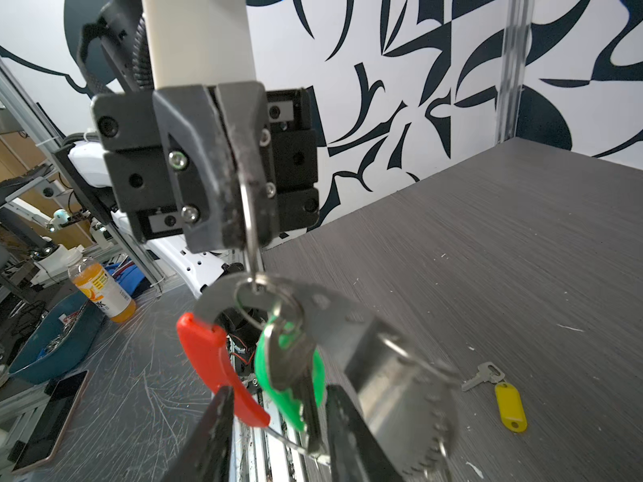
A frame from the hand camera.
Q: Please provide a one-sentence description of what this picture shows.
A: A close-up view from a robotic or hand-held gripper shows metal and colourful items hanging in front of it, above a dark grey surface on which other objects rest, with a black-and-white patterned wall behind.
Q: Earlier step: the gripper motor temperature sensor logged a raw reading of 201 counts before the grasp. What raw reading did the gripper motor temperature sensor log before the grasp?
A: 201 counts
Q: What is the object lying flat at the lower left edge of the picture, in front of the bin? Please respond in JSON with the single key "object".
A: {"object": "smartphone"}
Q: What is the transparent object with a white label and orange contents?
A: A bottle of orange liquid
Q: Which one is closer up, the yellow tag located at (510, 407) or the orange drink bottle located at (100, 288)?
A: The yellow tag
